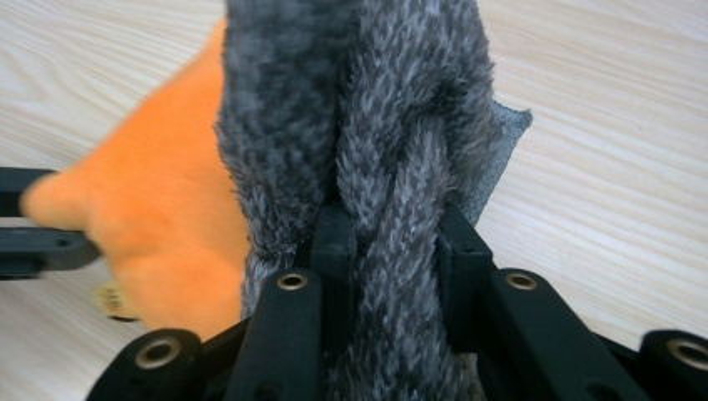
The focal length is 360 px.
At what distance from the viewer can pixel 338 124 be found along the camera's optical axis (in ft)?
0.279

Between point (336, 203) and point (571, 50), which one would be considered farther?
point (571, 50)

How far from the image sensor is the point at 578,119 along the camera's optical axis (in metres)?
0.229

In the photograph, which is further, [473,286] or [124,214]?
[124,214]

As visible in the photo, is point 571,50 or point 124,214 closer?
point 124,214

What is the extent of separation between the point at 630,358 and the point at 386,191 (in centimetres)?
5.5

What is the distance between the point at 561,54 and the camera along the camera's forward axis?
9.91 inches

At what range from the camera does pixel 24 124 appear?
9.54 inches

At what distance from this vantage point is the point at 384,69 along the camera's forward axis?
7.9 centimetres

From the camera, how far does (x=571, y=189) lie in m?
0.210

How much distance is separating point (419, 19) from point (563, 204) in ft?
0.563

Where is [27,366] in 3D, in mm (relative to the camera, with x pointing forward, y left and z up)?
(180, 162, -83)

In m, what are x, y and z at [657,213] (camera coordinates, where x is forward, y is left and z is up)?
(0.202, -0.170, -0.007)

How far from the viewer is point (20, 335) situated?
0.186 m

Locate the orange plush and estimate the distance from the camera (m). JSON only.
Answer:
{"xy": [157, 208], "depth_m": 0.104}

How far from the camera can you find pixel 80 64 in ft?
0.863

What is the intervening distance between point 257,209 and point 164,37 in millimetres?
250

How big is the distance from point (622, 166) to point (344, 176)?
0.208m
